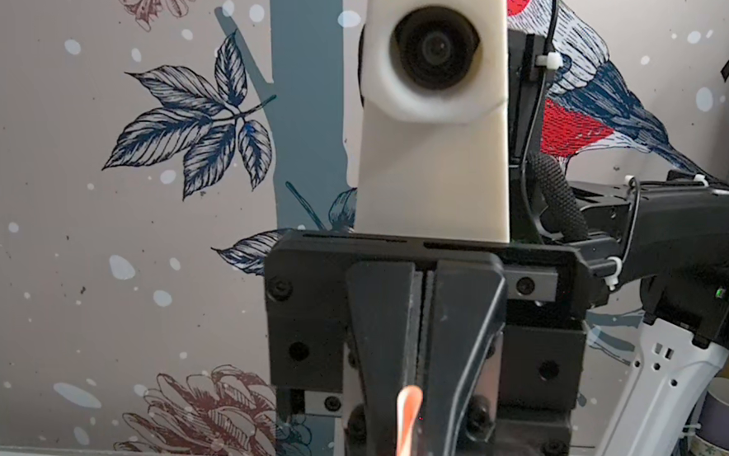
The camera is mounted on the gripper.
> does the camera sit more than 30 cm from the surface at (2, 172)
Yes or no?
Yes.
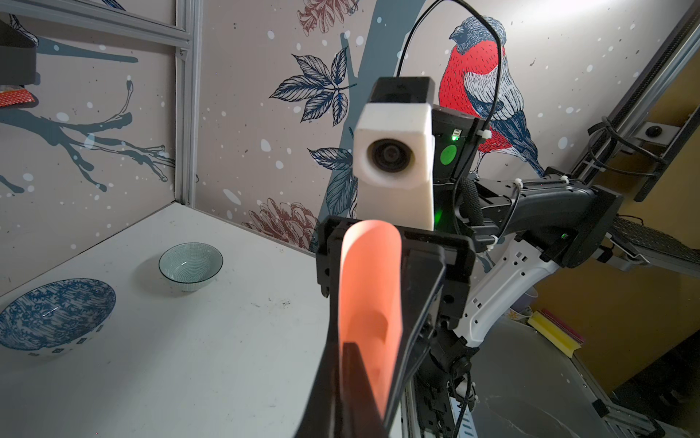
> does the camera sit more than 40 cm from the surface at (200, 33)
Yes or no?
Yes.
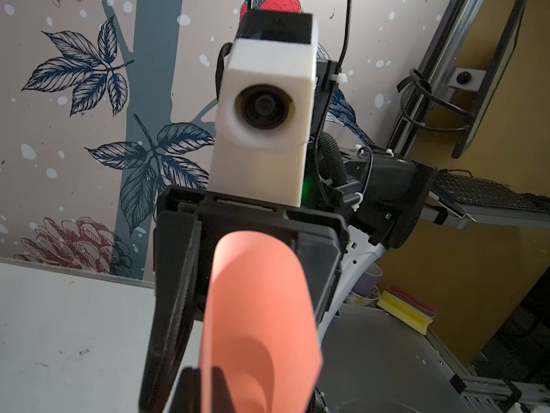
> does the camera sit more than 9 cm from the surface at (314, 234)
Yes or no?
Yes.
